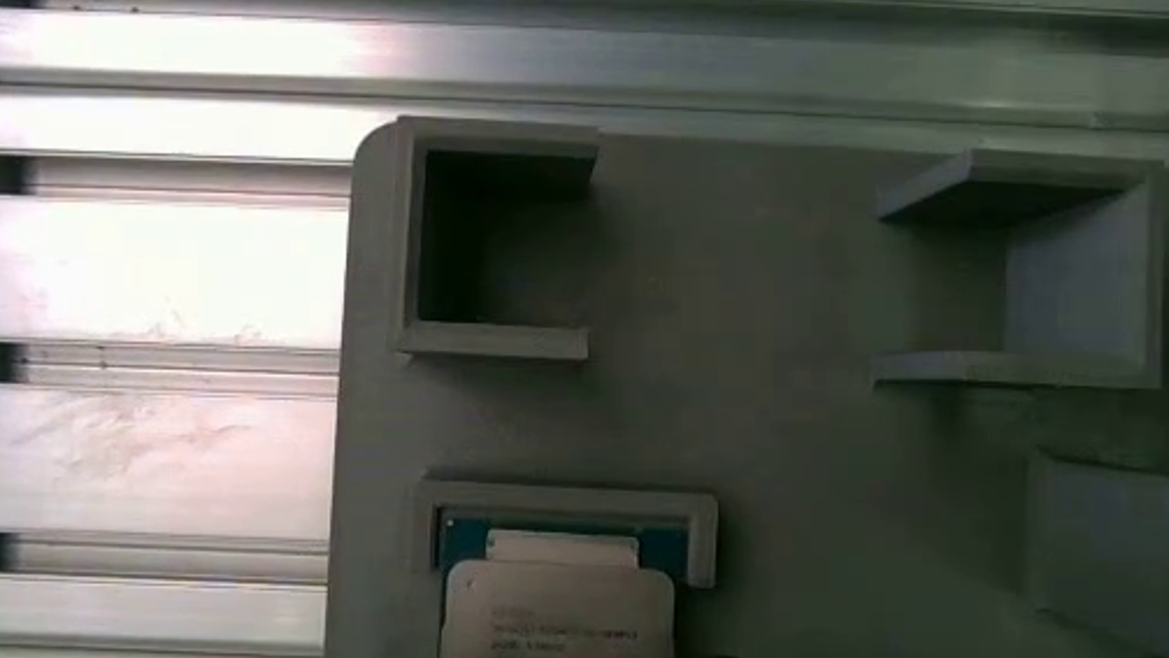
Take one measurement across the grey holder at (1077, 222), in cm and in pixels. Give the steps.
True span ≈ 3.8 cm
Edge pixels: (1017, 383), (1021, 153)
Span in the image = sqrt((1021 - 1017)^2 + (383 - 153)^2) = 230 px
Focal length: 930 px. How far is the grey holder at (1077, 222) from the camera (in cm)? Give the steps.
Depth = focal length * true span / span in the image = 930 * 3.8 / 230 = 15.4 cm
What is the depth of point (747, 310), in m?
0.188
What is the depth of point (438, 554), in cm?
17.5
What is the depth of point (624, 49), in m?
0.197
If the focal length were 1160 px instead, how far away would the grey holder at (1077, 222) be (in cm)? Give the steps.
Depth = focal length * true span / span in the image = 1160 * 3.8 / 230 = 19.2 cm
